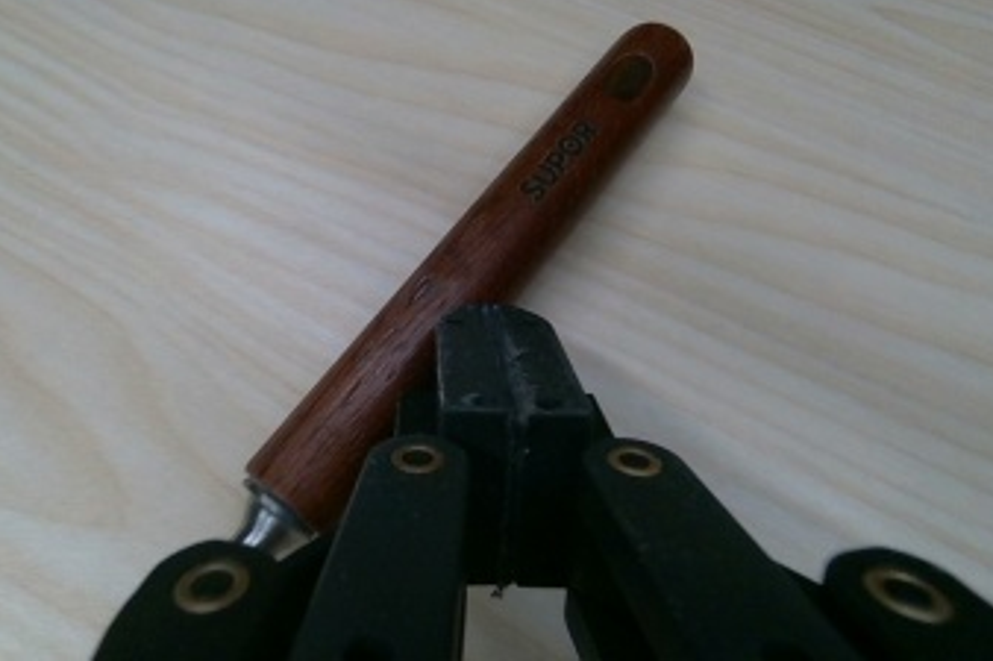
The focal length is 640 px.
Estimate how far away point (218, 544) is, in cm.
6.1
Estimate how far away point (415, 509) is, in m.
0.06
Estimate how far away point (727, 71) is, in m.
0.15
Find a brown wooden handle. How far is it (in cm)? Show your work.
Pixel: (509, 227)
Opposite edges: (445, 241), (514, 296)
Size in pixels = √((514 − 445)² + (296 − 241)²) = 88 px
Actual size ≈ 1.4 cm
Depth = focal length × actual size ÷ size in pixels = 640 × 1.4 ÷ 88 = 10.2 cm
